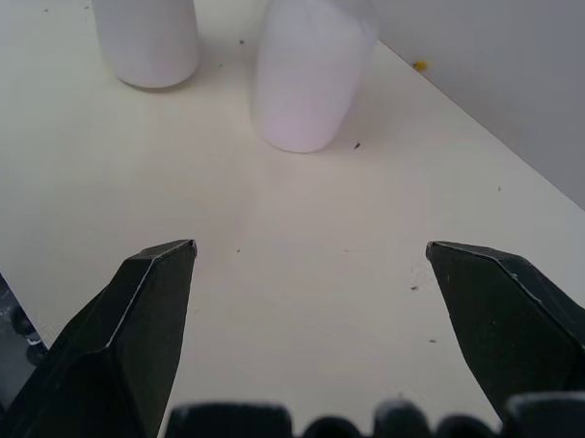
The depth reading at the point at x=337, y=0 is 0.218 metres.
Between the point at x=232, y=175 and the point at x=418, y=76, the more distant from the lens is the point at x=418, y=76.
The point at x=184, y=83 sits 0.335 metres from the camera.
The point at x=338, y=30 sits 0.228 metres from the camera.
